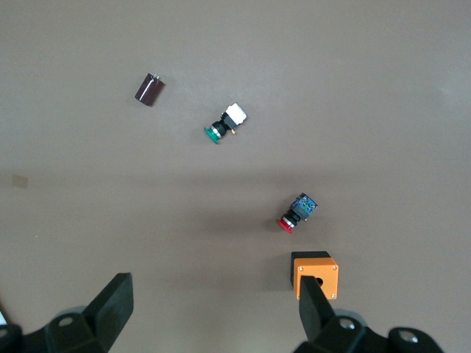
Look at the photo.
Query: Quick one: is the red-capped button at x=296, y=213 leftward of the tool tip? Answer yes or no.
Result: No.
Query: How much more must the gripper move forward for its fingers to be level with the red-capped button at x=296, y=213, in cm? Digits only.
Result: 38.7
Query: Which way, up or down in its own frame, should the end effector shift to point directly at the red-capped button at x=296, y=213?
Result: down
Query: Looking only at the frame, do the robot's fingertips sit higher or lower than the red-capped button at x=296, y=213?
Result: Lower.
